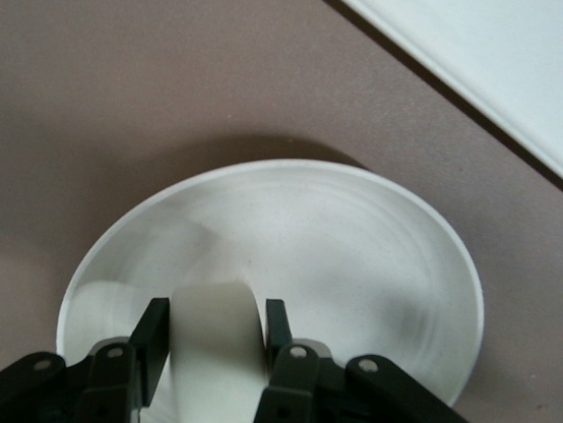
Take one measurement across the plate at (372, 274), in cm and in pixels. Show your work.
True span ~ 17.4 cm
Edges: (89, 251), (481, 292)
Span in pixels = sqrt((481 - 89)**2 + (292 - 251)**2) = 394 px
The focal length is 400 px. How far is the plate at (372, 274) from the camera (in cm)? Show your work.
Depth = focal length * true span / span in pixels = 400 * 17.4 / 394 = 17.7 cm
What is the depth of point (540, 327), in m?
0.216
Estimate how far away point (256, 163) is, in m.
0.158
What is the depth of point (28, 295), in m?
0.189
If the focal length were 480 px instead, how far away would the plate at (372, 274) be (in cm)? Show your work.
Depth = focal length * true span / span in pixels = 480 * 17.4 / 394 = 21.2 cm
